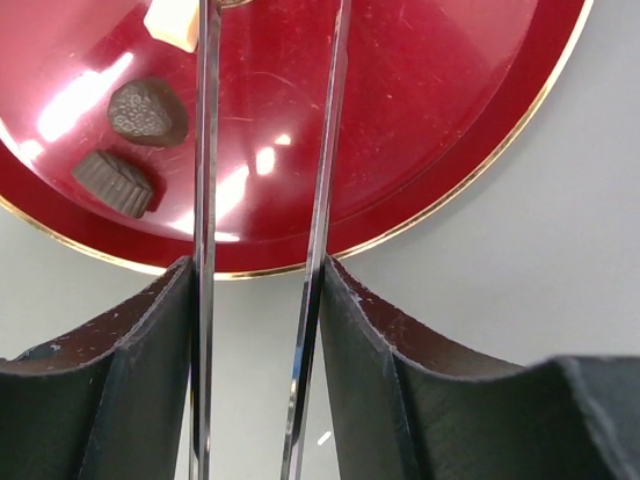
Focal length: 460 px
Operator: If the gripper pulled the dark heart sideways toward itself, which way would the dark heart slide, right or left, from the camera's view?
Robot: Right
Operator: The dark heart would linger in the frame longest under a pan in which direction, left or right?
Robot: Left
